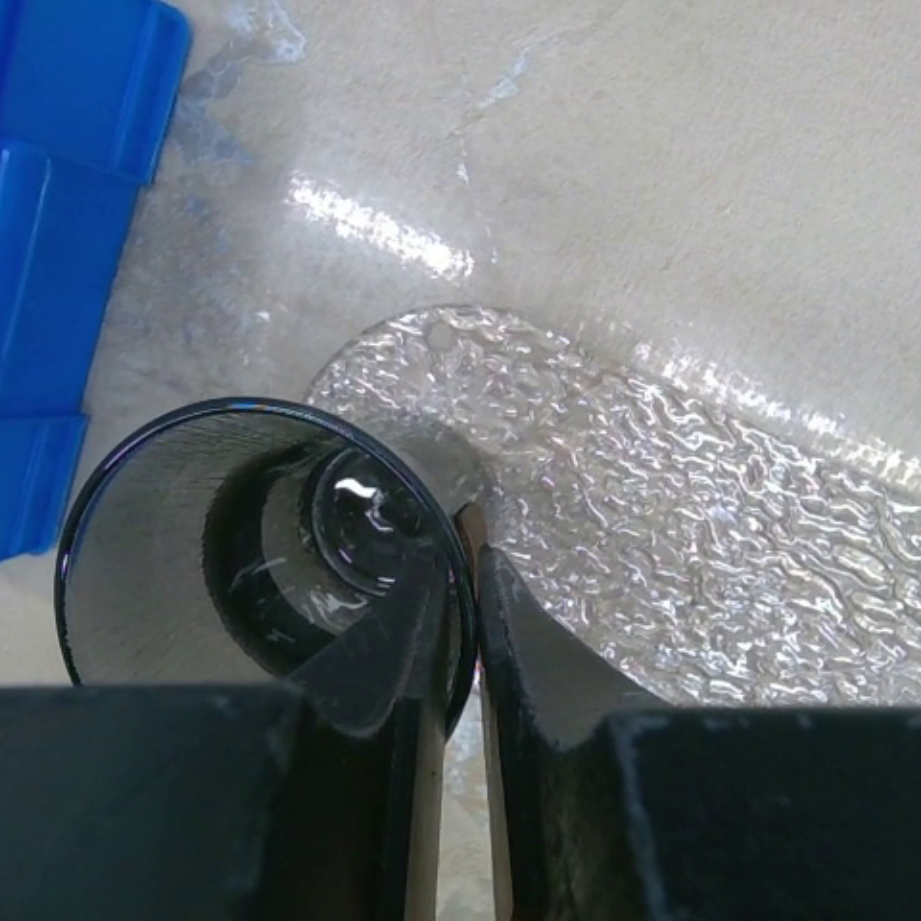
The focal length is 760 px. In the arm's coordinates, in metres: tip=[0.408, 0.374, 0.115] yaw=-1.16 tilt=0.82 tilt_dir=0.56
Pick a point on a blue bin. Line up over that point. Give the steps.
Blue bin: pixel (22, 110)
Going straight down, the gripper lands at: (462, 562)
Offset right in the picture ≈ -0.113 m
Offset up in the picture ≈ 0.104 m
Picture right, in the arm's axes = (cos(yaw), sin(yaw)) = (cos(-1.16), sin(-1.16)) = (0.399, -0.917)
Picture up, in the arm's axes = (-sin(yaw), cos(yaw)) = (0.917, 0.399)
Move = offset right × picture right + offset up × picture up = -0.113 × (0.399, -0.917) + 0.104 × (0.917, 0.399) = (0.050, 0.145) m
New position = tip + move = (0.408, 0.374) + (0.050, 0.145) = (0.458, 0.519) m
Length of the move = √(0.050² + 0.145²) = 0.153 m
Lined up to begin with (within 0.02 m)? 0.153 ≥ 0.02, so no
